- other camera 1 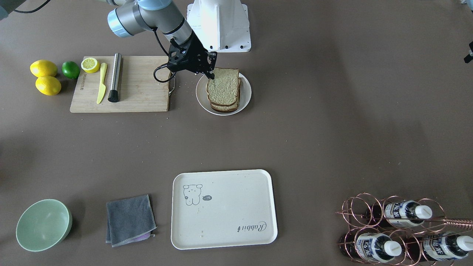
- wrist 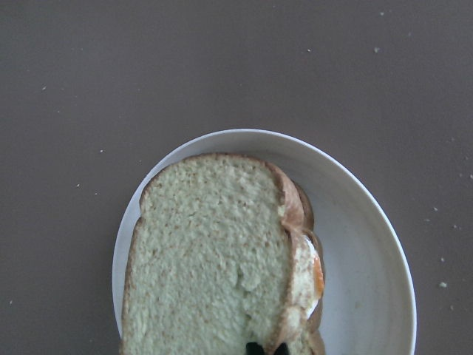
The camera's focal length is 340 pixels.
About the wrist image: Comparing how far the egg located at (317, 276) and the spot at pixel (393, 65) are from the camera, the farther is the spot at pixel (393, 65).
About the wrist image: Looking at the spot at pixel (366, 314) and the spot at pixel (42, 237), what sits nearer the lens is the spot at pixel (366, 314).
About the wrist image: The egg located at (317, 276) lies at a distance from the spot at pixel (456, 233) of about 77 millimetres.
